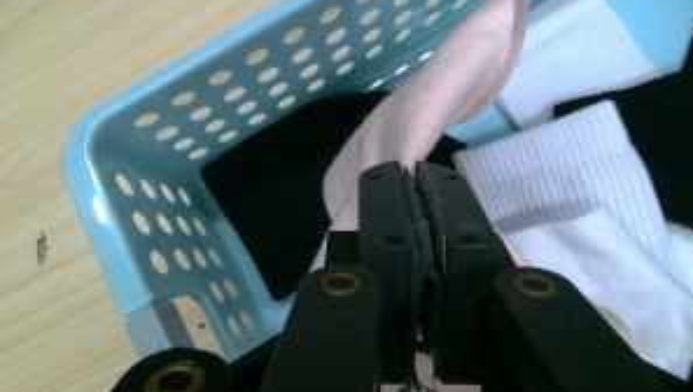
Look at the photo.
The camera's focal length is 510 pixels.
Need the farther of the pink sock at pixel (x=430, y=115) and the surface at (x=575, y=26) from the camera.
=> surface at (x=575, y=26)
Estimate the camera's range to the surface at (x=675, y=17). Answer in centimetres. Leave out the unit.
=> 23.3
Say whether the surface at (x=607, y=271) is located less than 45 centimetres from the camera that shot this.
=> Yes
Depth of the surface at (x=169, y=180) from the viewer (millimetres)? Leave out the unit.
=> 216
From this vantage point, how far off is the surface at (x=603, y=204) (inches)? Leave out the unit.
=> 7.9
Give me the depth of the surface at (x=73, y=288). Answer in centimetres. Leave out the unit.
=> 24.8
